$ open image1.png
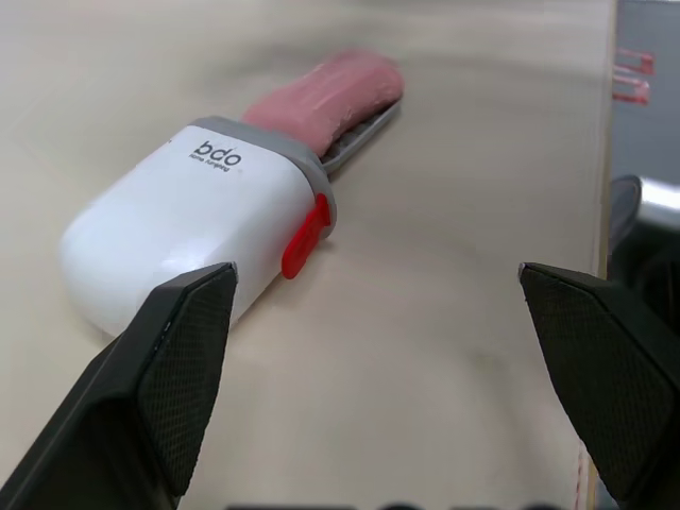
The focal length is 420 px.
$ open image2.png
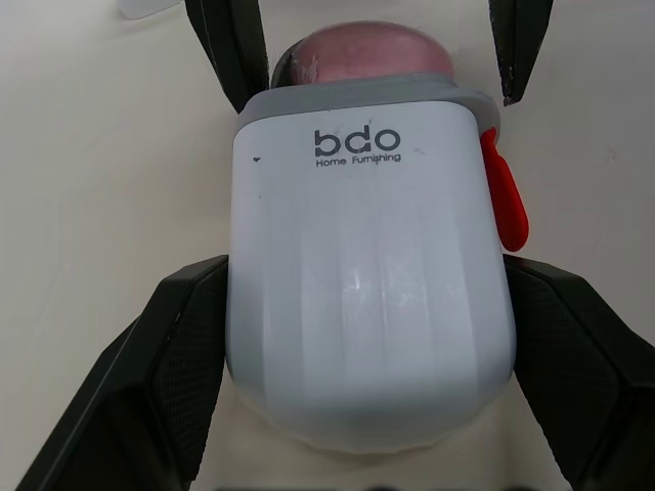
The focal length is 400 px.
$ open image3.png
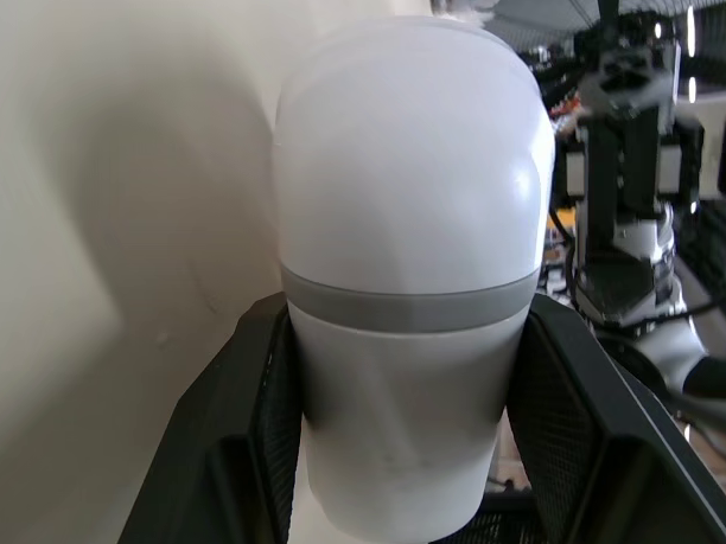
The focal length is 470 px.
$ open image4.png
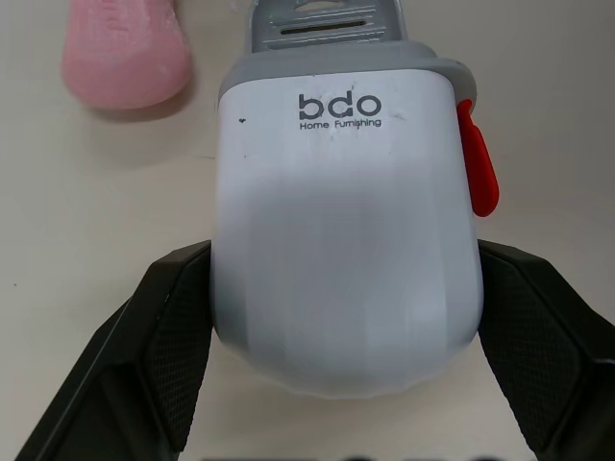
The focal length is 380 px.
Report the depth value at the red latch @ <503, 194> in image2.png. roughly 10.4 cm
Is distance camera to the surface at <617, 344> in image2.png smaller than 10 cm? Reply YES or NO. YES
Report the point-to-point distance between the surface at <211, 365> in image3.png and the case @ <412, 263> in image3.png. roughly 3.3 cm
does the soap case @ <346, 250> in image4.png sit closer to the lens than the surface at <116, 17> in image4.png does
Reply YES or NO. YES
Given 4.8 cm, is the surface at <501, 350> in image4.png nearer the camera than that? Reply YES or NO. NO
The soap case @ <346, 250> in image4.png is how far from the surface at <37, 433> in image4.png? roughly 5.8 cm
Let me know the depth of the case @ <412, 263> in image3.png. roughly 6.3 cm
